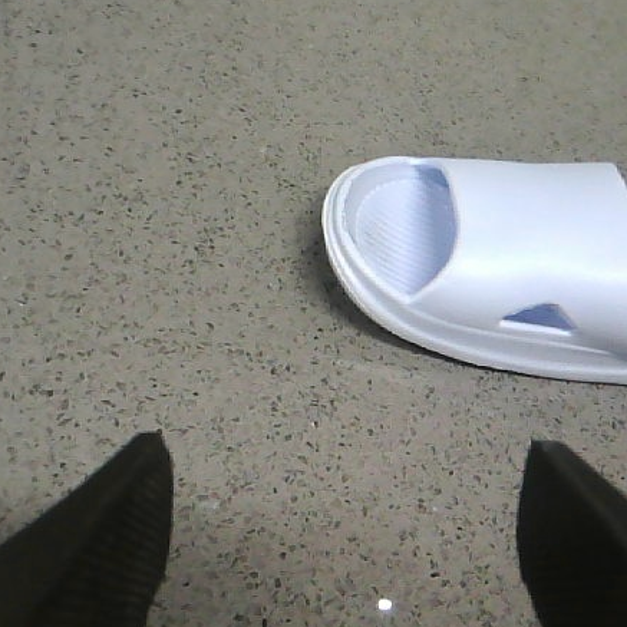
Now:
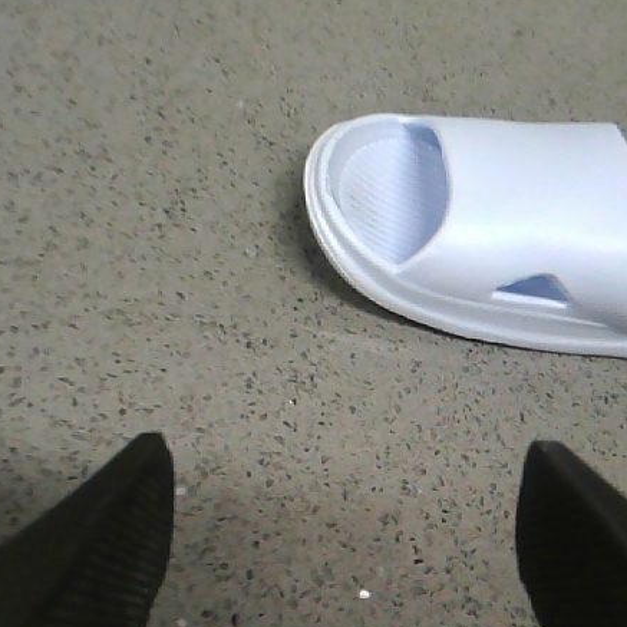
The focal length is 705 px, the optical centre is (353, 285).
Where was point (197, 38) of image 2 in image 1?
[224, 90]
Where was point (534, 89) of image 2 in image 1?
[539, 132]
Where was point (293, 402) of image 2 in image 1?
[315, 424]
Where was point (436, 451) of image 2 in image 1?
[450, 472]
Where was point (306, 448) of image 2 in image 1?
[328, 467]
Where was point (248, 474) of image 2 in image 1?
[275, 490]
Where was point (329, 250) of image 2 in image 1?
[346, 282]
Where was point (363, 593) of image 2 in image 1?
[383, 602]
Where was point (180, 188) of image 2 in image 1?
[208, 227]
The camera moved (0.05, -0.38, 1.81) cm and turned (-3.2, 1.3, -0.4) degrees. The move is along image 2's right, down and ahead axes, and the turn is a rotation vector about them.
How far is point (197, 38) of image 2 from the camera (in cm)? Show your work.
Same point in image 1: (224, 90)
Lens distortion: small
With the camera's turn undone = (224, 90) rotated by (3.2, -1.3, 0.4) degrees = (207, 45)
Disparity in x = 207 - 197 = 10 px
Pixels from centre = 207 - 353 = -146 px
Depth = (focal length * move right - pixels from centre * move ahead) / disparity = (705 * 0.05 - (-146) * 1.81) / 10 = (35.25 - (-264.26)) / 10 = 299.51 / 10 = 30.0 cm
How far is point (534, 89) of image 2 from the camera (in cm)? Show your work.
Same point in image 1: (539, 132)
Lens distortion: small
With the camera's turn undone = (539, 132) rotated by (3.2, -1.3, 0.4) degrees = (526, 92)
Disparity in x = 526 - 534 = -8 px, too small to triangulate
Depth ~ 38.1 cm
